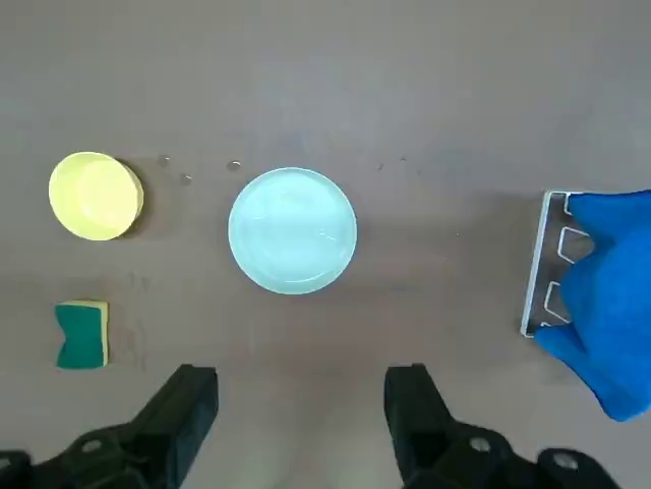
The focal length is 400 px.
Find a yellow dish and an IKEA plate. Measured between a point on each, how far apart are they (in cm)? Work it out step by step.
Yellow dish: at (96, 197), depth ≈ 56.3 cm
IKEA plate: at (291, 230), depth ≈ 58.0 cm
Gap in the image plane ≈ 28.5 cm
Depth gap = 58.0 − 56.3 = 1.7 cm
Total distance = √(gap in the image plane² + depth gap²) = √(28.5² + 1.7²) = 28.6 cm
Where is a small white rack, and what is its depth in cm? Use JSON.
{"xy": [544, 264], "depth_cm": 59.8}
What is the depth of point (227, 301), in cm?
60.5
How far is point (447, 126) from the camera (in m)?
0.55
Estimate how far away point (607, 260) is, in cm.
45.5
